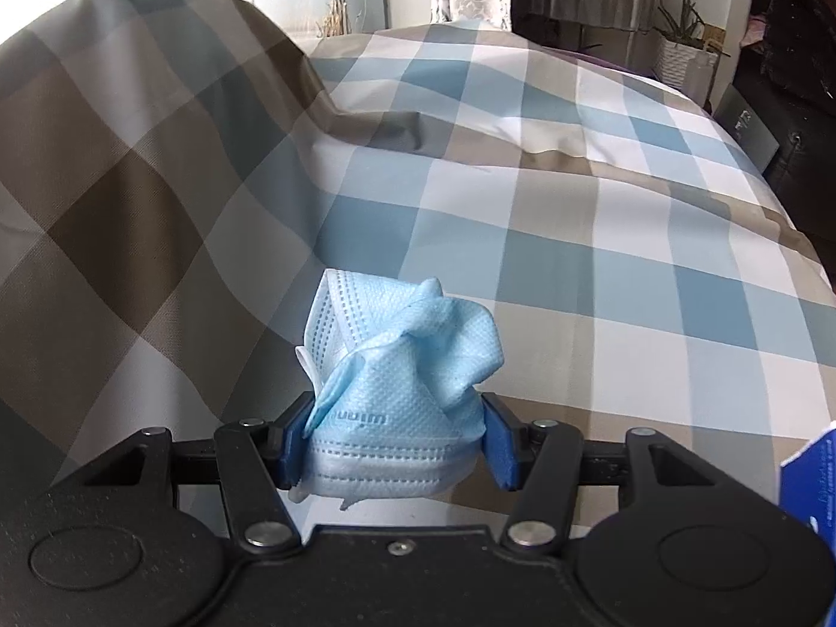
Input: Measure the width of the light blue face mask at [392, 357] from the image.
Output: 4.8 cm wide.
